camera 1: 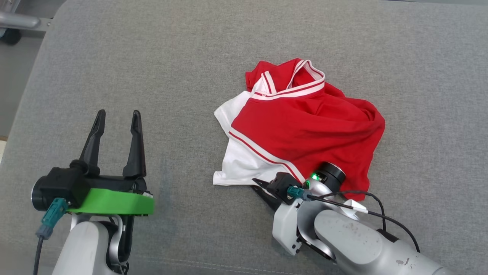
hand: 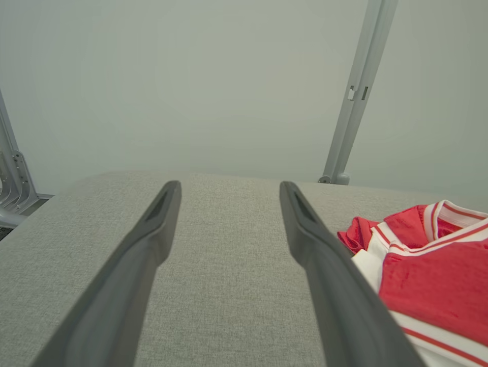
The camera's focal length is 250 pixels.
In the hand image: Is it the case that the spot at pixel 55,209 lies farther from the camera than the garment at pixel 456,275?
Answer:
Yes.
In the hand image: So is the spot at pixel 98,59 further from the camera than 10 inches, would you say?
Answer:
Yes.
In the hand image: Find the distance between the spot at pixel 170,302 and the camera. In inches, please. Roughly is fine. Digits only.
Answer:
9
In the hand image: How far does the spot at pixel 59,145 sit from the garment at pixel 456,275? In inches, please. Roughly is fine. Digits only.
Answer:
36
